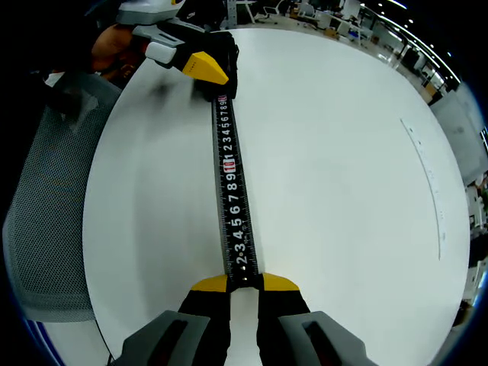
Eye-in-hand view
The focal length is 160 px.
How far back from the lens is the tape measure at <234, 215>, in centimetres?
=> 11.9 cm
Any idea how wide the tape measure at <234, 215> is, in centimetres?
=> 2.2 cm
